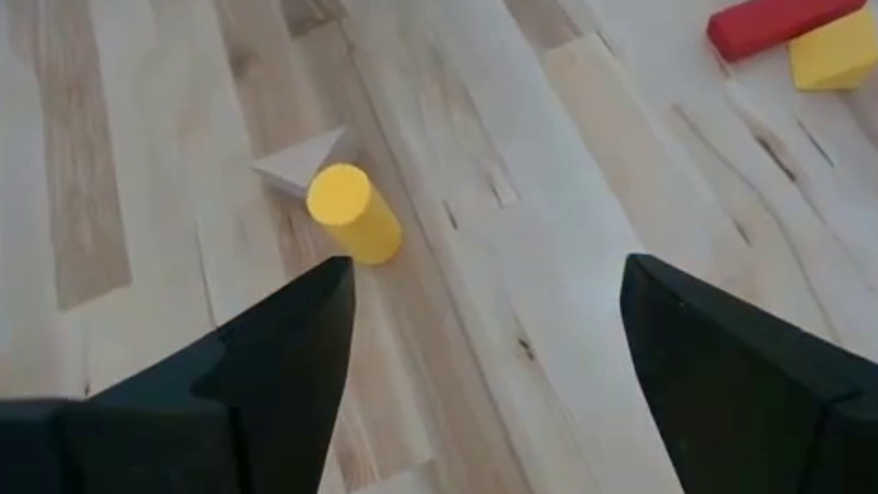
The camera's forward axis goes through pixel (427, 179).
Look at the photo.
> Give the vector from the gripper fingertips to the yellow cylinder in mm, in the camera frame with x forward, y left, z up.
(158, 45, 5)
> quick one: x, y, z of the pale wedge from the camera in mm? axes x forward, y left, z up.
(318, 69, 8)
